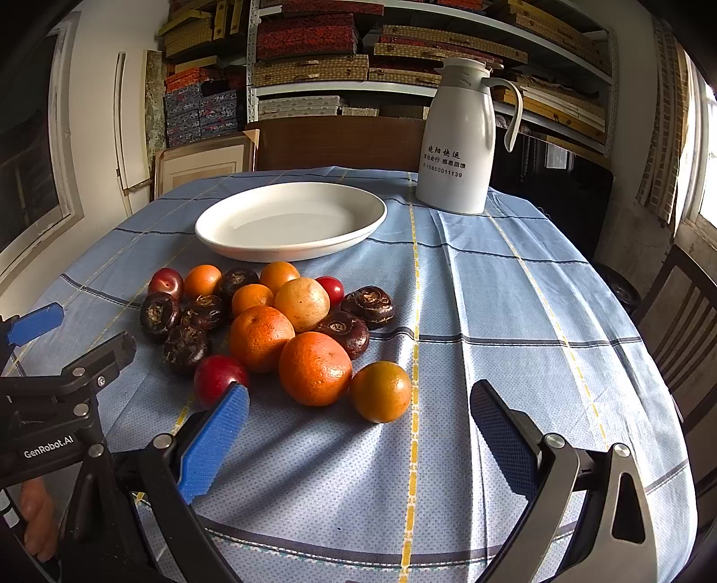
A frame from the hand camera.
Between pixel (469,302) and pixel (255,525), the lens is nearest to pixel (255,525).
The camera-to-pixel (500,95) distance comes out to 85.0 cm.
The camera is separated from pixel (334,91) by 101.9 cm.
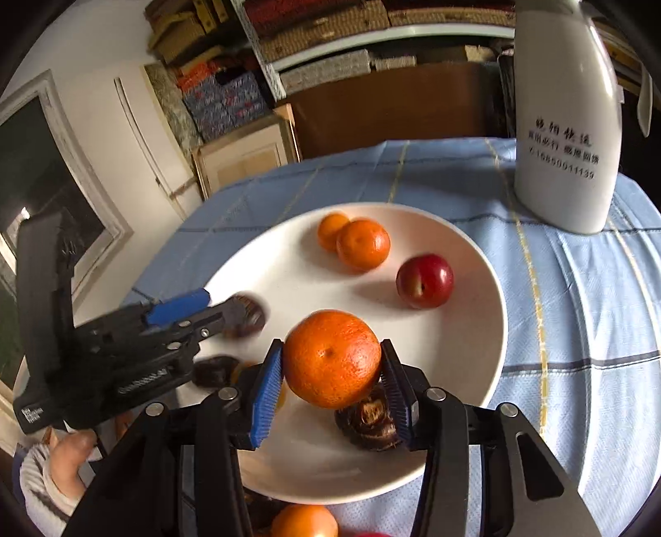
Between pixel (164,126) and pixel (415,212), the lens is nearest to pixel (415,212).
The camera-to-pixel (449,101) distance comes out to 69.9 cm.
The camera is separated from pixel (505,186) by 25.6 cm.
